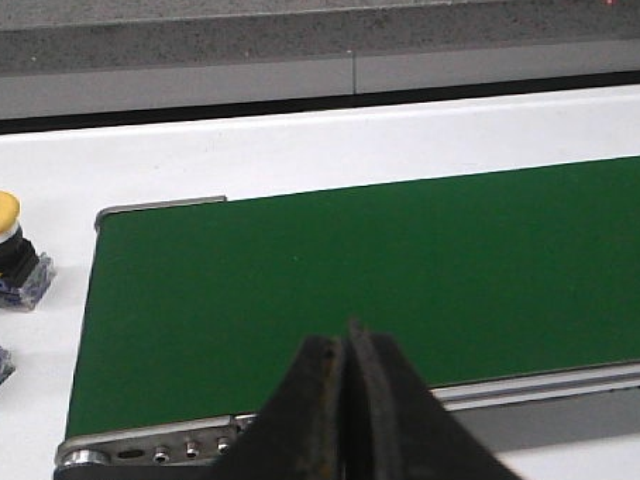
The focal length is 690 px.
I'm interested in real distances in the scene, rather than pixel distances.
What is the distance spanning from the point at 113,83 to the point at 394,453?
0.558m

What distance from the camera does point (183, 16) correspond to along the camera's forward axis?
542mm

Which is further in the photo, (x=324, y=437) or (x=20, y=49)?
(x=20, y=49)

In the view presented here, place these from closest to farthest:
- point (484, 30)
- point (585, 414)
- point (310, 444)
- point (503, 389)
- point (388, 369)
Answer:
1. point (310, 444)
2. point (388, 369)
3. point (503, 389)
4. point (585, 414)
5. point (484, 30)

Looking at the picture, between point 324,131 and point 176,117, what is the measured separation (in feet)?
0.442

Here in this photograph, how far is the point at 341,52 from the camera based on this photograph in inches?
22.79

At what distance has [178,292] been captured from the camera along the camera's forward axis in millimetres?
381

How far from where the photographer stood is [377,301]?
370mm

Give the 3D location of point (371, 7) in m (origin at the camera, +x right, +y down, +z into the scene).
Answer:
(0.041, -0.185, 0.546)

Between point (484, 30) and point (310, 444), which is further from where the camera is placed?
point (484, 30)

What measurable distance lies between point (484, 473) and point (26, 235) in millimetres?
497

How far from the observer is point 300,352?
0.111 meters

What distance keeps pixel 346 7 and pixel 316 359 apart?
19.06 inches

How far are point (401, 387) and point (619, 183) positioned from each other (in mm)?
378

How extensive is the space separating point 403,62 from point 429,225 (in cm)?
23.5

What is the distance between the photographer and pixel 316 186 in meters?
0.542

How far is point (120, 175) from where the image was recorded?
0.559m

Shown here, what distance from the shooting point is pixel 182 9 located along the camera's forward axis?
549mm

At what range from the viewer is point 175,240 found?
0.408 metres

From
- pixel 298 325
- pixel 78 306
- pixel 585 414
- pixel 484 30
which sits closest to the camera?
pixel 298 325

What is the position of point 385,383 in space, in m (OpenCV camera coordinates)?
(0.009, 0.020, 0.098)

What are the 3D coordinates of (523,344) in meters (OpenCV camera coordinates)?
(0.102, 0.052, 0.346)

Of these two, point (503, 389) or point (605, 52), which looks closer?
point (503, 389)
